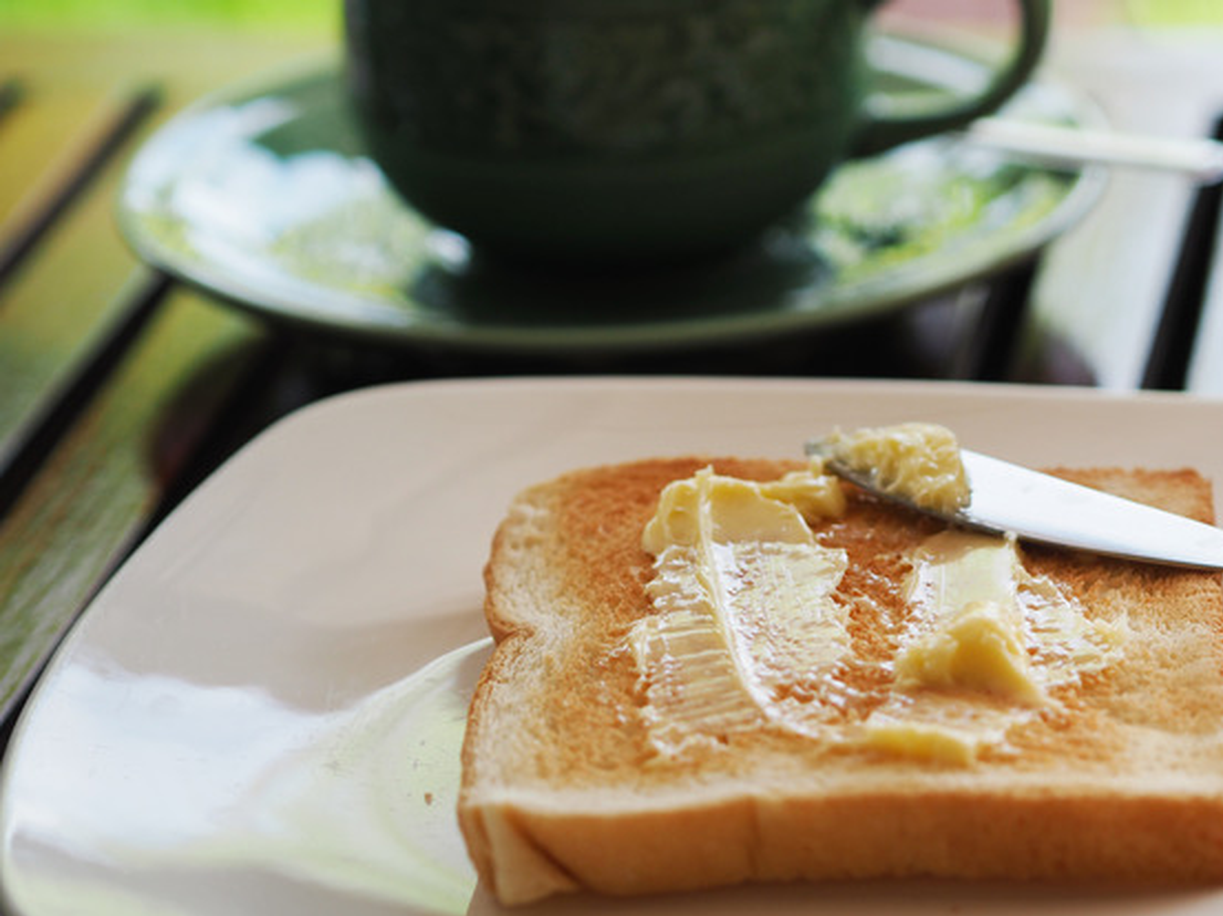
How long would the green saucer seen at x=425, y=284 be if I held it up to a ruler, in centimeters? -> About 15.0 cm, I think.
